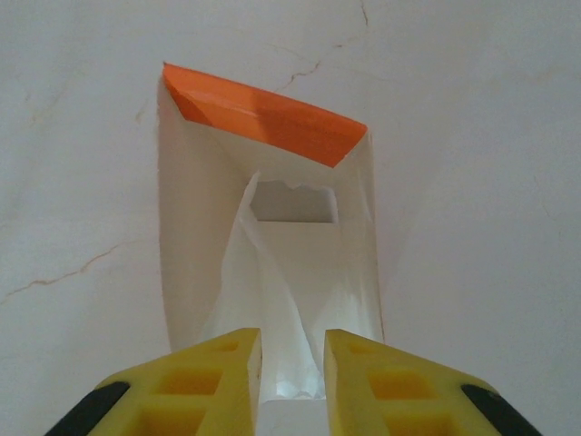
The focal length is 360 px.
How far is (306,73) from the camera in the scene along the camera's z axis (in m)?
0.224

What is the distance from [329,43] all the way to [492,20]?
0.118 metres

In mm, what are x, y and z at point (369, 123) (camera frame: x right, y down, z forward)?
(51, -60, 226)

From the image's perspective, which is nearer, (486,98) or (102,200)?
(102,200)

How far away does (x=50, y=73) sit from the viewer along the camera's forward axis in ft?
0.670

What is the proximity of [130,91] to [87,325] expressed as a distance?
136 mm

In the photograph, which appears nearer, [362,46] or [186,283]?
[186,283]

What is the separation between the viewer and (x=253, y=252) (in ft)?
0.689

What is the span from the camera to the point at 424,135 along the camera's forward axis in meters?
0.230

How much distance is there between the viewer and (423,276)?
8.70 inches

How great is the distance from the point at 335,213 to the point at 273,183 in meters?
0.042

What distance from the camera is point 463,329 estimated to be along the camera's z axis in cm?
22.1

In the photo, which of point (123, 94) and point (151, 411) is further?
point (123, 94)

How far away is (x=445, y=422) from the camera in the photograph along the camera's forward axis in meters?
0.058

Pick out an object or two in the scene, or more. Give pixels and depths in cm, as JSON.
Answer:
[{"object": "orange box", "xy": [263, 113], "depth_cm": 8.4}]

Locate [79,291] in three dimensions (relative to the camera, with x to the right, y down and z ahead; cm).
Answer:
(-11.6, 4.0, 19.5)

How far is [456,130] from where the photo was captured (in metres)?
0.233

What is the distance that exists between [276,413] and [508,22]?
0.298 metres
